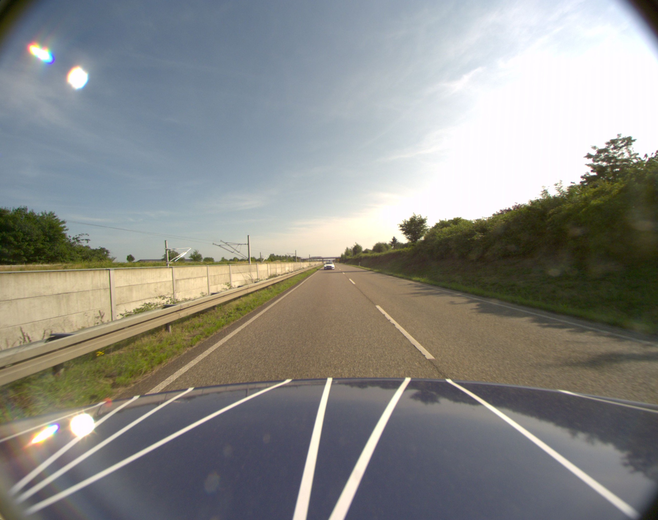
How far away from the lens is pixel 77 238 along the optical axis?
46.4m

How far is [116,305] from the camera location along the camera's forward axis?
13.1 meters

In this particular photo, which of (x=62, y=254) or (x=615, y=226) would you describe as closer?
(x=615, y=226)

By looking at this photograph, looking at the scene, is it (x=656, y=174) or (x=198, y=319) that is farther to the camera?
(x=656, y=174)

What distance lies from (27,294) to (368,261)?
171ft

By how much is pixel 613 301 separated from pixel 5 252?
64203 millimetres

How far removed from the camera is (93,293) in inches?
465

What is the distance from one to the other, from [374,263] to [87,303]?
135 feet

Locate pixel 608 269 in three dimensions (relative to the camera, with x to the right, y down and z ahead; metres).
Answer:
(10.15, 0.24, 8.43)

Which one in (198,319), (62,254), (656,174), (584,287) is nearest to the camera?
(198,319)

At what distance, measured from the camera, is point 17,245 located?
36.2 metres

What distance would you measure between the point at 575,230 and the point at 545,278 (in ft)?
8.16

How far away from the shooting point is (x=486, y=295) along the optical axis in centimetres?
850

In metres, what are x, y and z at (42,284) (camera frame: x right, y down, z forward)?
(-12.21, 0.94, 9.80)

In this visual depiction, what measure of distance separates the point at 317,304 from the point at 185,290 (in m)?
15.4

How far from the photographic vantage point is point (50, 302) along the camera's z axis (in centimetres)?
1002

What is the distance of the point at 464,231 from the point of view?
21.4 meters

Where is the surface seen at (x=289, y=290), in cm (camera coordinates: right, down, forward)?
(-241, 166, 1374)

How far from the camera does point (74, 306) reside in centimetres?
1095

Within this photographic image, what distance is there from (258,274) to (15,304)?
23628 millimetres

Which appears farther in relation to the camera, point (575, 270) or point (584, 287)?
point (575, 270)

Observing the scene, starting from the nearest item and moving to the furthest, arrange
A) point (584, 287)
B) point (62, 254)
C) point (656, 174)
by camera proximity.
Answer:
point (584, 287), point (656, 174), point (62, 254)

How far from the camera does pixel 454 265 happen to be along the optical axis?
1814cm
